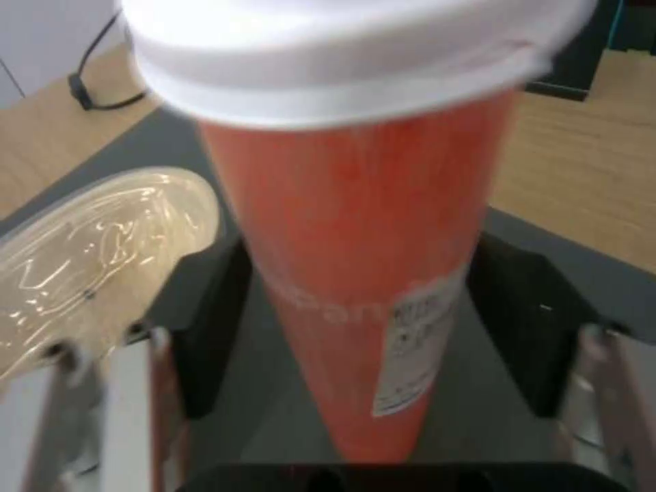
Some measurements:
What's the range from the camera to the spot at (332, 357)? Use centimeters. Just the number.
9.8
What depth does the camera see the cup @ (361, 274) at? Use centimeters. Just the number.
7.0
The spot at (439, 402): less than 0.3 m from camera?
yes
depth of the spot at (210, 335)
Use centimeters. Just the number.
9.0
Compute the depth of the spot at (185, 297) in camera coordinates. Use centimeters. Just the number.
9.1
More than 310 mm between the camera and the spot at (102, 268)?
no
